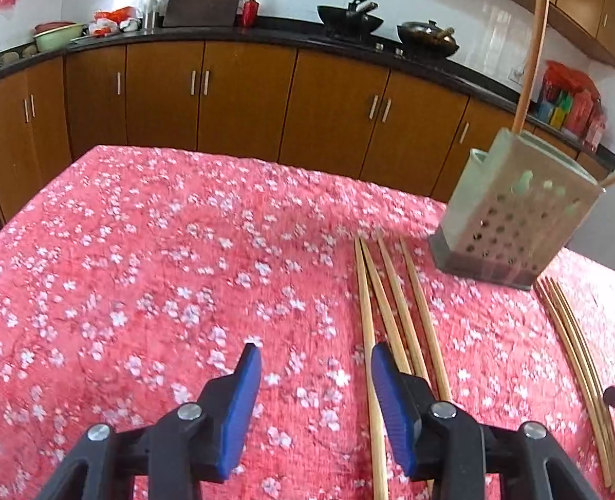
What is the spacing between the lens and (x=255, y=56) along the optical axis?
109.4 cm

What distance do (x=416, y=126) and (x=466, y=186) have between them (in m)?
1.184

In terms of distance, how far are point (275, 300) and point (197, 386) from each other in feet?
0.268

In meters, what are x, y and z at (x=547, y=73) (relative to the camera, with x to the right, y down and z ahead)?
(1.542, -1.203, 1.370)

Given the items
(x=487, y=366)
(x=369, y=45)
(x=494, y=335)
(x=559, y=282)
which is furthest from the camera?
(x=369, y=45)

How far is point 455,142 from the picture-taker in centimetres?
130.1

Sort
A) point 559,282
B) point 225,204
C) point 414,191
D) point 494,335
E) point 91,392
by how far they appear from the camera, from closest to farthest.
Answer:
point 91,392 → point 494,335 → point 225,204 → point 559,282 → point 414,191

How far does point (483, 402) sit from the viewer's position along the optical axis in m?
0.175

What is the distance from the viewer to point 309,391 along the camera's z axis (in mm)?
167

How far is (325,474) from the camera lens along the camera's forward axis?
0.130 meters

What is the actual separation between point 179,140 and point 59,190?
118.9cm

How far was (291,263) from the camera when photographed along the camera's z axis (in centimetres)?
24.8

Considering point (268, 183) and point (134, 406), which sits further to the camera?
point (268, 183)

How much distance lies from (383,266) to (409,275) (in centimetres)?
2.4

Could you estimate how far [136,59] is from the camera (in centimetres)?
105.1

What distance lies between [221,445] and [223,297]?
15.0 cm

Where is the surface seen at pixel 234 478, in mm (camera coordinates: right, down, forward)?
(-37, 109, 120)

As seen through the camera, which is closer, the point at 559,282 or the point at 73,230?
the point at 73,230

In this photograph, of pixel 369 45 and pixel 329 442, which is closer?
pixel 329 442

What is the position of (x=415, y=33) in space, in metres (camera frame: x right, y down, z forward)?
(0.495, -1.039, 1.173)

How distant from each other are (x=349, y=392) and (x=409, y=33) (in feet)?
5.214

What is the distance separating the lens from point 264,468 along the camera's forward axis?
0.128 meters

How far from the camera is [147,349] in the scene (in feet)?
0.541
